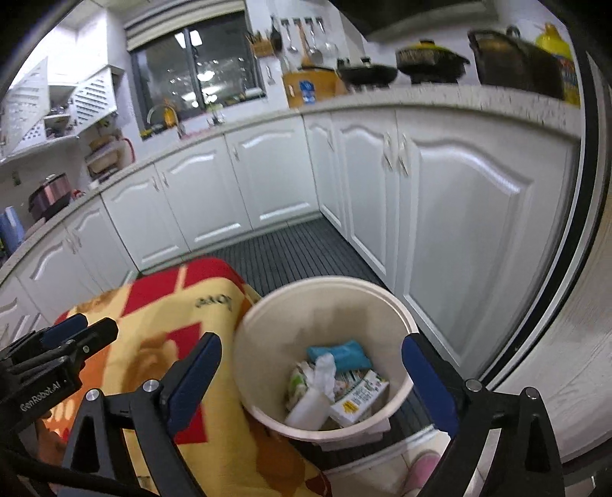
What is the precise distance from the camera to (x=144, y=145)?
1.37 metres

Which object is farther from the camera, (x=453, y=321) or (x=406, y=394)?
(x=453, y=321)

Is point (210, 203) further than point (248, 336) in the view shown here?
Yes

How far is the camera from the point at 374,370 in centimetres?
46.3

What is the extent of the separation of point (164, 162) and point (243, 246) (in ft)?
2.47

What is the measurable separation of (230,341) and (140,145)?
200.4 cm

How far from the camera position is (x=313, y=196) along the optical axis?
1.51 meters

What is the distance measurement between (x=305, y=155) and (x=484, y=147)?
1.21 metres

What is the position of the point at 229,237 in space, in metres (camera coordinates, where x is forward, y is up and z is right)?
(1.502, 0.227, -0.522)

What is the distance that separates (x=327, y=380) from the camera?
42.2 centimetres

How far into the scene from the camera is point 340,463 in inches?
18.82

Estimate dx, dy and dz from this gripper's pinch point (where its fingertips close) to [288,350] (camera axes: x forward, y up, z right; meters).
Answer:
(0.322, -0.122, -0.041)

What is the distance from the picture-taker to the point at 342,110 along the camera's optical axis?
2.376 ft

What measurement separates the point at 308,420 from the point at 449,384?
0.36m

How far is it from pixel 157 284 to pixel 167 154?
3.728 ft

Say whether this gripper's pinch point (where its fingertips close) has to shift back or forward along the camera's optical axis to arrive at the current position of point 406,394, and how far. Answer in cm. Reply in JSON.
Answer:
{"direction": "forward", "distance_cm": 9.5}

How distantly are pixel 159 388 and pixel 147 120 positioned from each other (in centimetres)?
225.0

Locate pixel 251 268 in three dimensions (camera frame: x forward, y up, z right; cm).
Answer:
(127.1, 1.5, -31.1)

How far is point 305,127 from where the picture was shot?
3.955 feet

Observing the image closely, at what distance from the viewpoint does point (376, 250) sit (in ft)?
2.96

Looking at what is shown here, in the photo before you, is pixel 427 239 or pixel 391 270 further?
pixel 391 270

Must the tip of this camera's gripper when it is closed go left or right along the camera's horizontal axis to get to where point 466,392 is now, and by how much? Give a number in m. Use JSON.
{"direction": "right", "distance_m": 0.053}

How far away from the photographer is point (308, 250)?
1.31 m

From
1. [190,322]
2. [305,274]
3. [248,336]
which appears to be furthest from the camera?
[305,274]

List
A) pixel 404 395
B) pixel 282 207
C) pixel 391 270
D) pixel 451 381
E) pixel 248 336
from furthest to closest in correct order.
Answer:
pixel 282 207, pixel 391 270, pixel 248 336, pixel 404 395, pixel 451 381

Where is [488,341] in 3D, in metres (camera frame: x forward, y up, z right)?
(0.405, -0.159, 0.411)

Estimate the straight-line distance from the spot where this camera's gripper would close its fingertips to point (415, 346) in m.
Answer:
0.06
